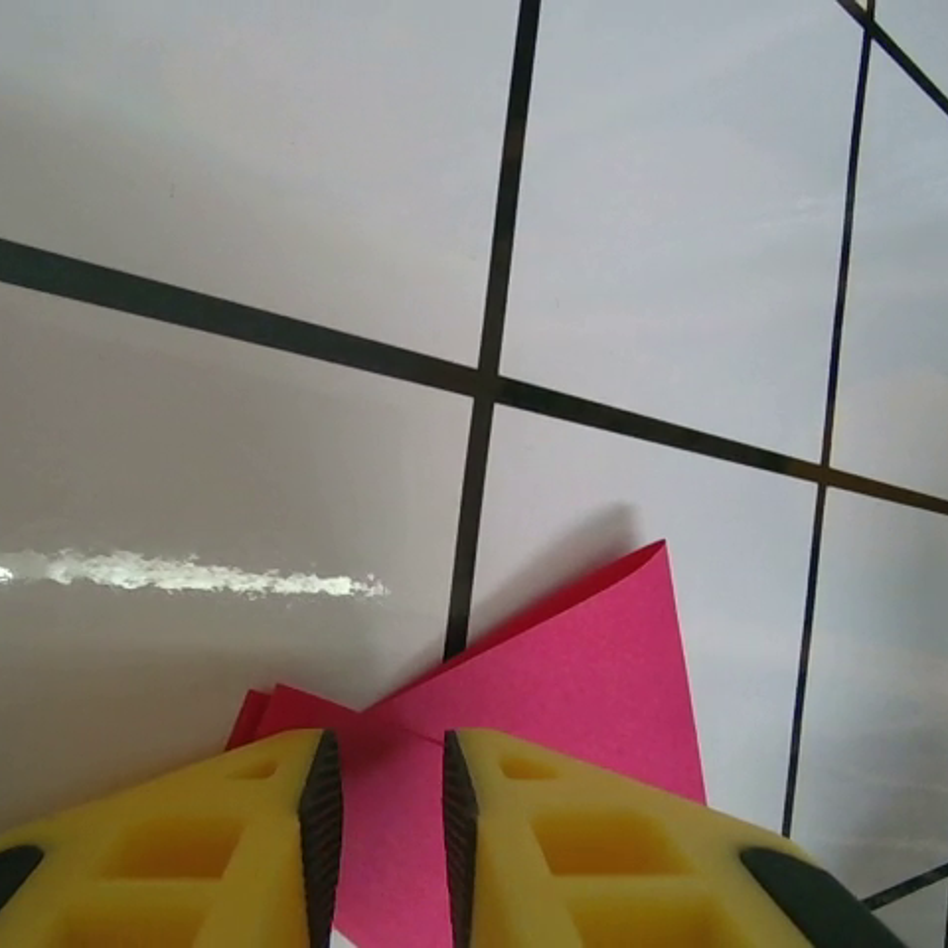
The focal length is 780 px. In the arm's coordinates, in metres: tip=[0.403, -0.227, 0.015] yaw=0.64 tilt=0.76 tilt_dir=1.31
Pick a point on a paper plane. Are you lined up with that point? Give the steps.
Paper plane: at (577, 670)
Going straight down, the gripper lands at: (366, 751)
Offset right in the picture ≈ 0.036 m
Offset up in the picture ≈ 0.005 m
Picture right, in the arm's axes = (cos(yaw), sin(yaw)) = (cos(0.64), sin(0.64)) = (0.802, 0.597)
Picture up, in the arm's axes = (-sin(yaw), cos(yaw)) = (-0.597, 0.802)
Move = offset right * picture right + offset up * picture up = 0.036 * (0.802, 0.597) + 0.005 * (-0.597, 0.802) = (0.026, 0.026) m
Target = tip + move = (0.403, -0.227) + (0.026, 0.026) = (0.429, -0.201) m
Length of the move = sqrt(0.026^2 + 0.026^2) = 0.037 m
Lined up (within 0.02 m)? 0.037 >= 0.02, so no
